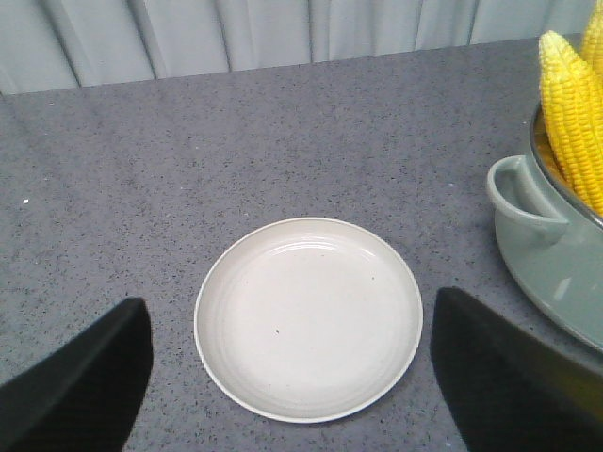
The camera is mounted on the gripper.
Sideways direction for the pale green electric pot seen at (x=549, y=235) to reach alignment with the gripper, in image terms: left.
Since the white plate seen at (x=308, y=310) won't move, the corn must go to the left in the image to meet it.
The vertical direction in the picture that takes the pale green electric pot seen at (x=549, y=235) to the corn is up.
